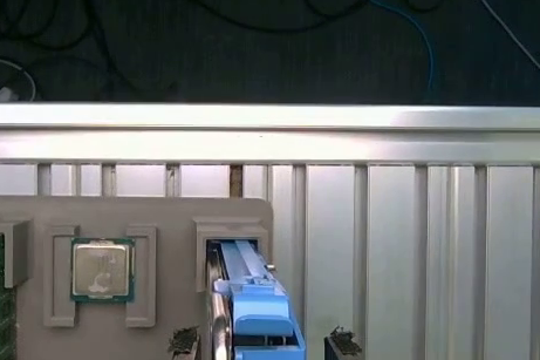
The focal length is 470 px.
3D dist the processor chip at [102, 260] to the grey parts tray at [69, 342]: 5.8 centimetres.
grip width for the processor chip: 3.5 centimetres.
the grey parts tray observed depth: 27.8 centimetres.
